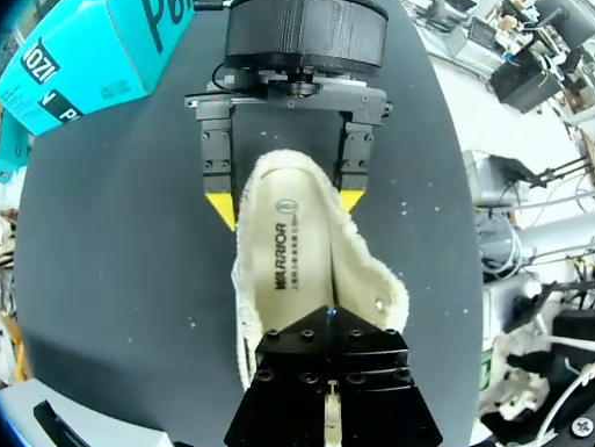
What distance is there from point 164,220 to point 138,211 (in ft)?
0.105

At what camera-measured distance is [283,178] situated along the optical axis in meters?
0.192

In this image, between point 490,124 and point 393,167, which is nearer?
point 393,167

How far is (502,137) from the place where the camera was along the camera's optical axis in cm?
130.1

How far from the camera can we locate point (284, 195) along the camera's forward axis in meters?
0.192

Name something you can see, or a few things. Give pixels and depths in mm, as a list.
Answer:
- shoe (295, 273): 183 mm

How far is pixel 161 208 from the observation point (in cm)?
20.8

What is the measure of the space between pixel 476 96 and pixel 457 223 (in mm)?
1874

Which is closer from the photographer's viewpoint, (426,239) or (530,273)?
(426,239)

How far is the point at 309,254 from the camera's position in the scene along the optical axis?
0.609 feet

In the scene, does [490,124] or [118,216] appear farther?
[490,124]

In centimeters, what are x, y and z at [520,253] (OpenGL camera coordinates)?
(89.0, -12.8, -68.2)

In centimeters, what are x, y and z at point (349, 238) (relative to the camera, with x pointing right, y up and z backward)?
(3.4, -1.0, -15.9)

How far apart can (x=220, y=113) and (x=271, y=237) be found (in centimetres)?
9.7

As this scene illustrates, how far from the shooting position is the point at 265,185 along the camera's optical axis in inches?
7.48

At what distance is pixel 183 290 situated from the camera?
19.7 centimetres

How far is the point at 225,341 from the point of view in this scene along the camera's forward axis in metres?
0.194

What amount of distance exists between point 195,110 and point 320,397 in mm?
271
